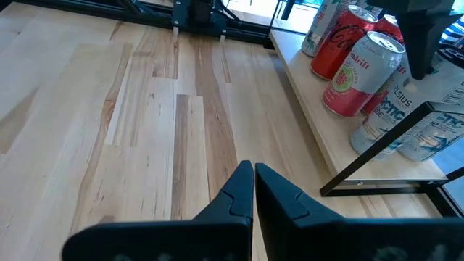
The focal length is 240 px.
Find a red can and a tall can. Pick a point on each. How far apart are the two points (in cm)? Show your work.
Red can: at (357, 21), depth ≈ 37.3 cm
Tall can: at (373, 60), depth ≈ 31.4 cm
Offset in the image plane ≈ 8.1 cm
Depth offset = 37.3 - 31.4 = 5.9 cm
Total distance = √(offset in the image plane² + depth offset²) = √(8.1² + 5.9²) = 10.0 cm
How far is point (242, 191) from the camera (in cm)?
7.3
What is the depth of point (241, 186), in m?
0.076
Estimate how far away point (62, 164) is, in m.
0.269
